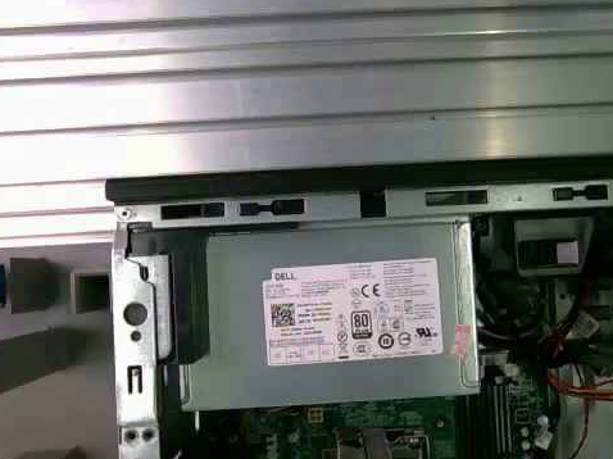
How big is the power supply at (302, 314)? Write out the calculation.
True size ≈ 11.6 cm
Opposite edges: (209, 320), (473, 305)
Apparent size = √((473 − 209)² + (320 − 305)²) = 264 px
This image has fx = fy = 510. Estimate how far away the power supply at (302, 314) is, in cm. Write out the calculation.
Depth = focal length × true size ÷ apparent size = 510 × 11.6 ÷ 264 = 22.4 cm
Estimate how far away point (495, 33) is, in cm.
39.2
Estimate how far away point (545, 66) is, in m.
0.392
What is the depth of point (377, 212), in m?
0.215
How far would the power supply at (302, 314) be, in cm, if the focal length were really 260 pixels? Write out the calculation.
Depth = focal length × true size ÷ apparent size = 260 × 11.6 ÷ 264 = 11.4 cm
